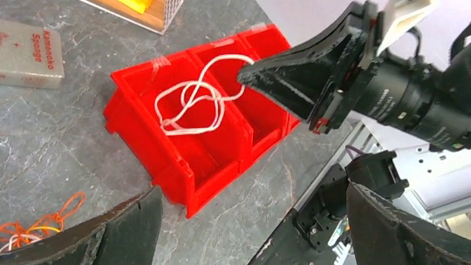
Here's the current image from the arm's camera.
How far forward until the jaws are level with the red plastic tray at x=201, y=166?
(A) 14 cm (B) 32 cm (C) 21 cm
C
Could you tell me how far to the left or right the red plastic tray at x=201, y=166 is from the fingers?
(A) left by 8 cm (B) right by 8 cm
A
